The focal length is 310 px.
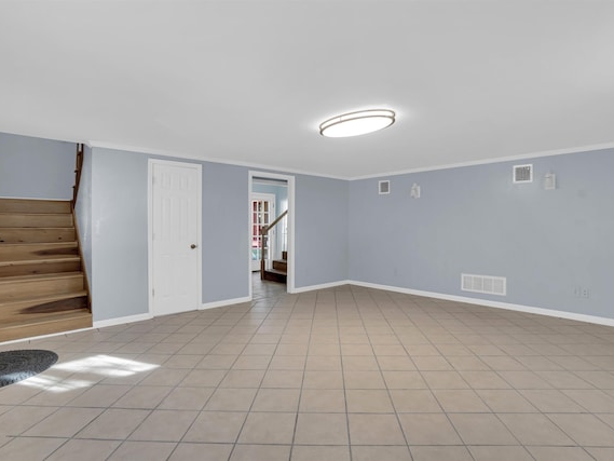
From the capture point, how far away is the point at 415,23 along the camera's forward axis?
5.18 feet

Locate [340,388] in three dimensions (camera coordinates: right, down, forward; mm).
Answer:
(268, 1248, 2479)

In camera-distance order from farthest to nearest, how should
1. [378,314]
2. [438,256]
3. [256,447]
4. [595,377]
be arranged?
[438,256] > [378,314] > [595,377] > [256,447]

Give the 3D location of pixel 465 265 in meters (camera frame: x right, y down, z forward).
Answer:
(2.64, 0.57, 5.13)

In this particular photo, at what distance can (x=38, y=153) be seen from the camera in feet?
18.3

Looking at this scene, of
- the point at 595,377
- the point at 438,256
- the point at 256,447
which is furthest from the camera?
the point at 438,256

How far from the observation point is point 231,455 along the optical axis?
177cm

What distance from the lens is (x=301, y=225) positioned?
608 cm

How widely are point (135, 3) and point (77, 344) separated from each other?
3458mm

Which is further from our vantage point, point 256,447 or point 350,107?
point 350,107

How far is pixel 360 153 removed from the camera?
4.55 metres

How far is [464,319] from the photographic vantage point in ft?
14.0

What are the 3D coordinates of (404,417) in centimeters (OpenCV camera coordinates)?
(65, 125, 208)

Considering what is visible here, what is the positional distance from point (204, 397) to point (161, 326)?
6.60 feet

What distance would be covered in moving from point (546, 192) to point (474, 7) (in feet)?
12.8

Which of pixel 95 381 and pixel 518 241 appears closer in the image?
pixel 95 381

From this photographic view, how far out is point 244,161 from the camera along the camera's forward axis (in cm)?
510

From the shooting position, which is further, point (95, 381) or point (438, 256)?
point (438, 256)

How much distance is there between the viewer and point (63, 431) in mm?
2014

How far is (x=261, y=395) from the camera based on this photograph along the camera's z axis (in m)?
2.38

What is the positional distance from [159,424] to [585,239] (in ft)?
17.0

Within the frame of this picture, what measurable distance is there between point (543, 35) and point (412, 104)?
3.43 feet

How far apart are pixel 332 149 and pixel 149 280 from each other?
3092 millimetres
